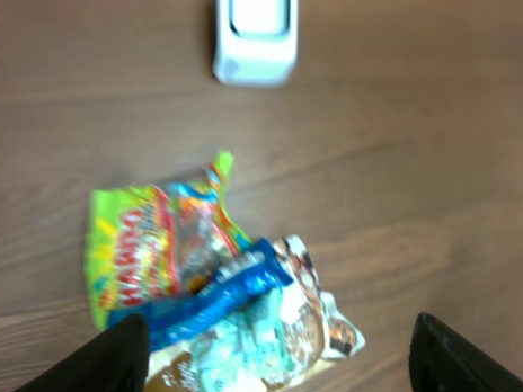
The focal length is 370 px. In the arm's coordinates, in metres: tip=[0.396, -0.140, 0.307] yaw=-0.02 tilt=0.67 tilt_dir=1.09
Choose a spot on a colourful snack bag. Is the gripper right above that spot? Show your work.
Colourful snack bag: pixel (165, 234)
Going straight down, the gripper lands at: (176, 273)
Error right in the image ≈ -0.013 m
Error up in the image ≈ 0.039 m
Image right, in the arm's axes = (cos(yaw), sin(yaw)) = (cos(-0.02), sin(-0.02)) = (1.000, -0.020)
Image up, in the arm's axes = (-sin(yaw), cos(yaw)) = (0.020, 1.000)
Move = error right × image right + error up × image up = -0.013 × (1.000, -0.020) + 0.039 × (0.020, 1.000) = (-0.012, 0.039) m
Goal = tip + move = (0.396, -0.140) + (-0.012, 0.039) = (0.384, -0.101) m
Distance to move = √((-0.012)² + 0.039²) = 0.041 m
Lined up (within 0.02 m)? 0.041 ≥ 0.02, so no
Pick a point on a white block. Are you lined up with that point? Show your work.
White block: pixel (257, 23)
Going straight down, the gripper lands at: (176, 273)
Error right in the image ≈ 0.072 m
Error up in the image ≈ 0.270 m
Image right, in the arm's axes = (cos(yaw), sin(yaw)) = (cos(-0.02), sin(-0.02)) = (1.000, -0.020)
Image up, in the arm's axes = (-sin(yaw), cos(yaw)) = (0.020, 1.000)
Move = error right × image right + error up × image up = 0.072 × (1.000, -0.020) + 0.270 × (0.020, 1.000) = (0.077, 0.269) m
Goal = tip + move = (0.396, -0.140) + (0.077, 0.269) = (0.473, 0.129) m
Distance to move = √(0.077² + 0.269²) = 0.280 m
Lined up (within 0.02 m)? 0.280 ≥ 0.02, so no
